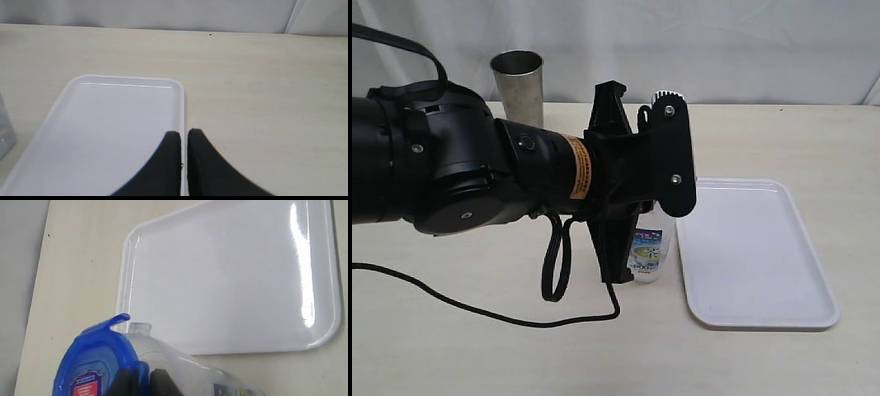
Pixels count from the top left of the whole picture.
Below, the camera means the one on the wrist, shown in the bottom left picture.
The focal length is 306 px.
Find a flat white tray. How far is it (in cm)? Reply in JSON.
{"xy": [229, 270], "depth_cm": 33.8}
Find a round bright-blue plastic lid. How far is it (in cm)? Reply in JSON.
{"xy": [86, 375], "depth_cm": 15.0}
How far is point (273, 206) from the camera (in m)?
0.324
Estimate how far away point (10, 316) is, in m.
0.565
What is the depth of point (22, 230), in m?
0.604
